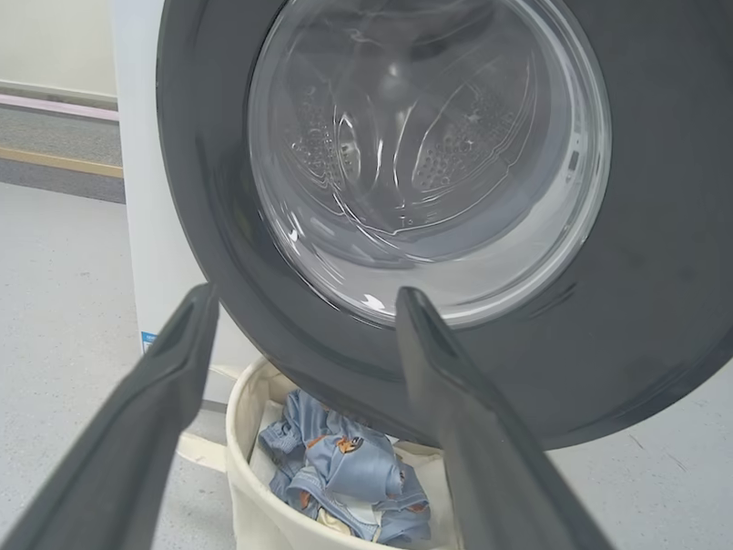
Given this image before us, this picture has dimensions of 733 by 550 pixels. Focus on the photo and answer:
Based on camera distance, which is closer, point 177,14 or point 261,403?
point 177,14

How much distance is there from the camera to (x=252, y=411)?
52.8 cm

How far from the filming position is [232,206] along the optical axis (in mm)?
463

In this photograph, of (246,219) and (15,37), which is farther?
(15,37)

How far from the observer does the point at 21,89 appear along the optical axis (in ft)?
4.18

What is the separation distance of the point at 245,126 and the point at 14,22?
1307 millimetres

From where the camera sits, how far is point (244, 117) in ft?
1.40

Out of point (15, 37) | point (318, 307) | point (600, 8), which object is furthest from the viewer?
point (15, 37)

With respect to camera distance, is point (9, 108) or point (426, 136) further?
point (9, 108)

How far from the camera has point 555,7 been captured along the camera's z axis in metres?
0.38

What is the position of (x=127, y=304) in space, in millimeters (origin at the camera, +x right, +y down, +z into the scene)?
(-479, 61, 861)

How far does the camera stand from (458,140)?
0.47m

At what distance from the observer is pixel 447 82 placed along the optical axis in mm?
441

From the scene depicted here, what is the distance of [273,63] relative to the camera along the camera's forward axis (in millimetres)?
419

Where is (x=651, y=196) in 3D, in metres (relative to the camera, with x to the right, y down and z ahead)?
(0.252, -0.070, 0.415)

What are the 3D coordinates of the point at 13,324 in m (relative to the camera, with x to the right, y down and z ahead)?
(-0.653, 0.095, 0.769)

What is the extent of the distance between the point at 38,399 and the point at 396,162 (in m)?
0.65

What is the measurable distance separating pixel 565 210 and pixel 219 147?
0.37m

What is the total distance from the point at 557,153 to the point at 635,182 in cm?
7.5

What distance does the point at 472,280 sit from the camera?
0.56 meters

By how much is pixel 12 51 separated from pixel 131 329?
108.4 cm

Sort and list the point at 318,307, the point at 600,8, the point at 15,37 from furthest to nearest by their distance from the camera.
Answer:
the point at 15,37
the point at 318,307
the point at 600,8

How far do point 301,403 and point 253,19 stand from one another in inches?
16.02
